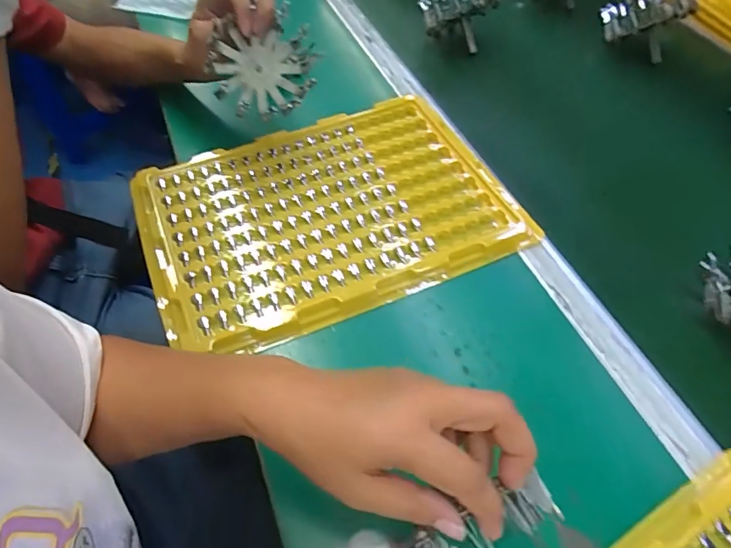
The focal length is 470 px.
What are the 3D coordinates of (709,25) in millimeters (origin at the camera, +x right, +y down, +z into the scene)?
(479, -349, 697)

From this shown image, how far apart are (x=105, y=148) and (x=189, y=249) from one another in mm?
1375

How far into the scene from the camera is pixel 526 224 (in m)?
0.496

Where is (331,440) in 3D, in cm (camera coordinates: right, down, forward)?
(-1.8, 8.5, 24.1)

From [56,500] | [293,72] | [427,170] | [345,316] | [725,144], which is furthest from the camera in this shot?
[725,144]

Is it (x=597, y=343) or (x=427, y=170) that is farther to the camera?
(x=427, y=170)

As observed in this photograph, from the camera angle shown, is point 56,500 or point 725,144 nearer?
point 56,500

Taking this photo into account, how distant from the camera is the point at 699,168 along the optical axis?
1.912ft

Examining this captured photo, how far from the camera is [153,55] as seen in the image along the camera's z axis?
53.8cm

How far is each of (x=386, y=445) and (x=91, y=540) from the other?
0.495 feet

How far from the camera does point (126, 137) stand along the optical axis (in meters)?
1.540

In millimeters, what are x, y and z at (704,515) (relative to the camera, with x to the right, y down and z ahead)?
(234, 167, 345)

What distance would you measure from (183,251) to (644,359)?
0.441 metres

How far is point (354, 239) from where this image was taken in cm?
47.1

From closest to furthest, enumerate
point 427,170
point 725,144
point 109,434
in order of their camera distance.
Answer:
1. point 109,434
2. point 427,170
3. point 725,144

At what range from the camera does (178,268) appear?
445 millimetres

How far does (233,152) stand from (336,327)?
0.823 ft

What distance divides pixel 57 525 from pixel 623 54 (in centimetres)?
81.5

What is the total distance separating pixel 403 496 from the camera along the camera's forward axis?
0.809ft

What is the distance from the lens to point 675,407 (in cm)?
41.3

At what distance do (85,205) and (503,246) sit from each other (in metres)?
0.566

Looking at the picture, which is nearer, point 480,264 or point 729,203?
point 480,264

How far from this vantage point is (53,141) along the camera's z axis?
152.7cm
